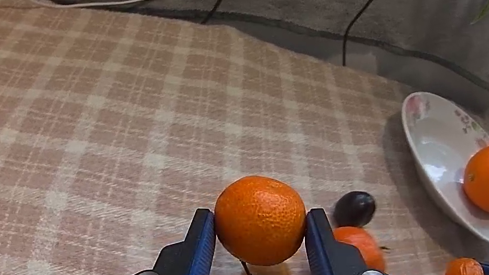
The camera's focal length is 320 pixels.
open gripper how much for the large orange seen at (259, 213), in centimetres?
Maybe 3.3cm.
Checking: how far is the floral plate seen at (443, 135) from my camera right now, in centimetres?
About 30.8cm from the camera.
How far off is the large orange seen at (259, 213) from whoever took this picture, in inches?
It's roughly 4.3in from the lens.
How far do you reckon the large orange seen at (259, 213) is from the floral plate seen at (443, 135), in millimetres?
Roughly 280mm.
